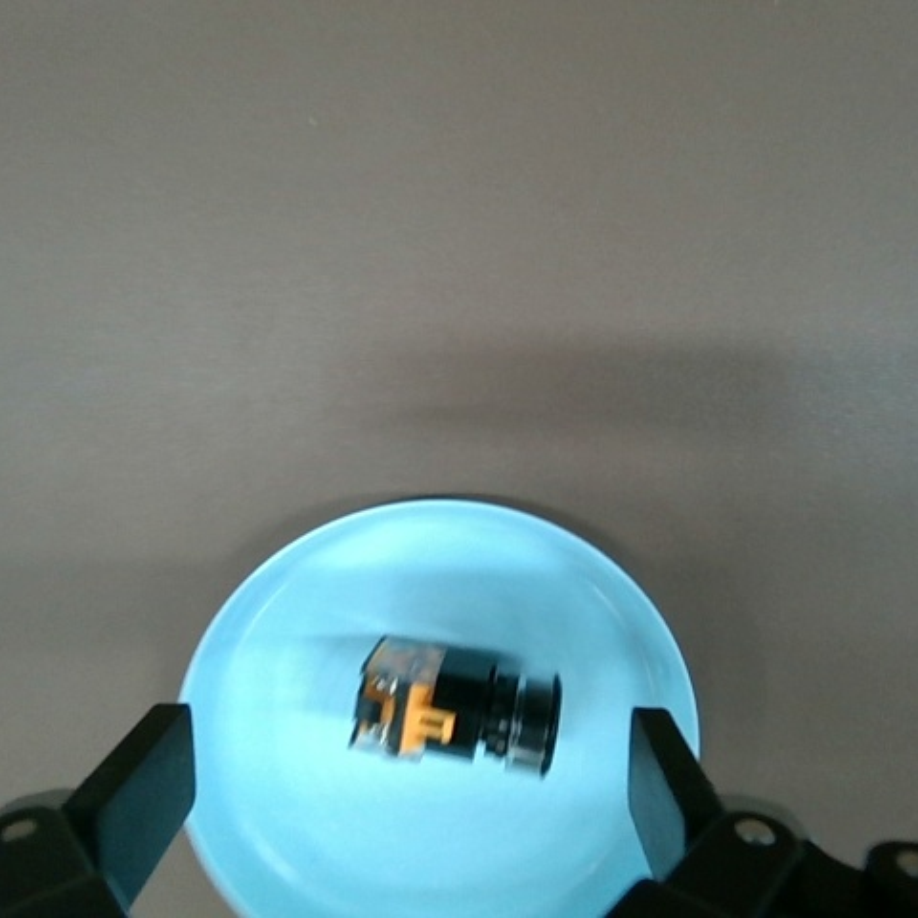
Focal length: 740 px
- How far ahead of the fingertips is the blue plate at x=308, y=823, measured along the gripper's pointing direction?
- 107 mm
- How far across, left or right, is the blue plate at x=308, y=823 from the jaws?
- 46 mm to the left
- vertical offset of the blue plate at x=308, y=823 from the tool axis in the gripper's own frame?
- 82 mm down
